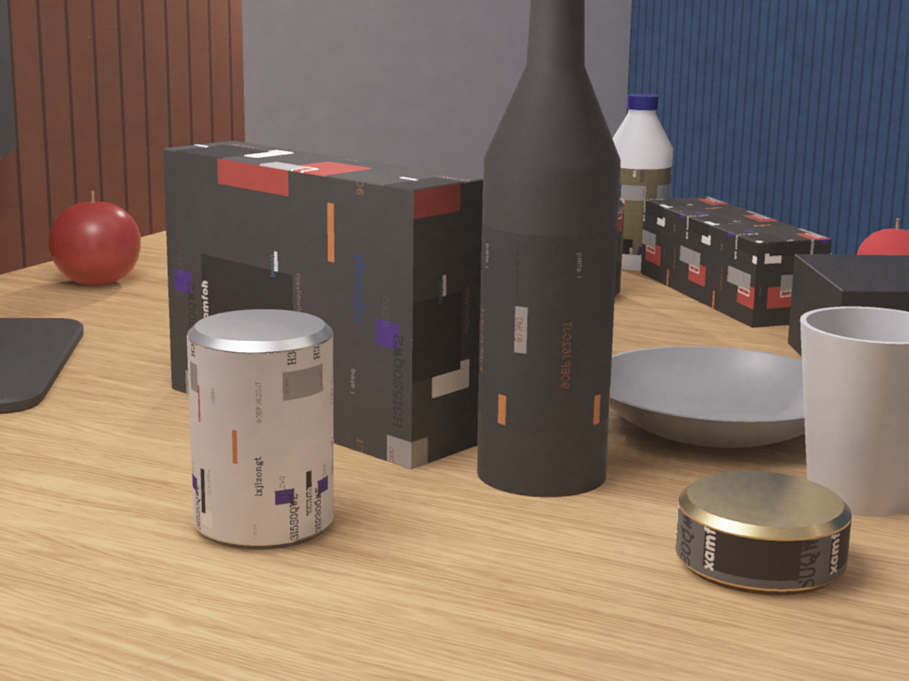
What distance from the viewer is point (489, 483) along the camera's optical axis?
0.828 metres

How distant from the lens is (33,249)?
136.9 centimetres

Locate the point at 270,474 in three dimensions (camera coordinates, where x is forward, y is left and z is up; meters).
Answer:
(0.722, 0.092, -0.067)

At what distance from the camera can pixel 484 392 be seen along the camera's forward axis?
2.694 feet

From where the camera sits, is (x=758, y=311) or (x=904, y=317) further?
(x=758, y=311)

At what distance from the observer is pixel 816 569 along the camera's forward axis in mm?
690

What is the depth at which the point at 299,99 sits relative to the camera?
4232 mm

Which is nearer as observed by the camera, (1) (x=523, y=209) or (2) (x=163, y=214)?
(1) (x=523, y=209)

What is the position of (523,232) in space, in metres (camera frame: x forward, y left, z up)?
(0.777, -0.037, 0.058)

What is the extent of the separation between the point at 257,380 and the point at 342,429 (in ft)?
0.602

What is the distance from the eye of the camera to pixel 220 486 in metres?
0.727

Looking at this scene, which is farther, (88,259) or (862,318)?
(88,259)

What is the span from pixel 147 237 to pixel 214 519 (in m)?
0.827

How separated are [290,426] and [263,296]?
21.0 cm

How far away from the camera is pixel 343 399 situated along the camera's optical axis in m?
0.881

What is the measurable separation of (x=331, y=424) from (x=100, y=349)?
15.95 inches

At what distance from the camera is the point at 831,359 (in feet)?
2.535
